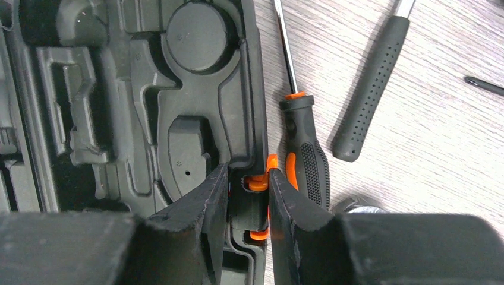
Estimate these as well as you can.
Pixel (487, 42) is 0mm above the tabletop.
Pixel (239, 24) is 47mm above the tabletop.
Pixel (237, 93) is 53mm above the tabletop.
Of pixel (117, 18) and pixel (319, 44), pixel (319, 44) is lower.
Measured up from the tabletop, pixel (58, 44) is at 27mm.
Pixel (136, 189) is 30mm above the tabletop.
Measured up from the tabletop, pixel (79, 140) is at 31mm.
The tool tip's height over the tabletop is 56mm.
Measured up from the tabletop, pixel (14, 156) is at 33mm.
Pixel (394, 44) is 16mm above the tabletop.
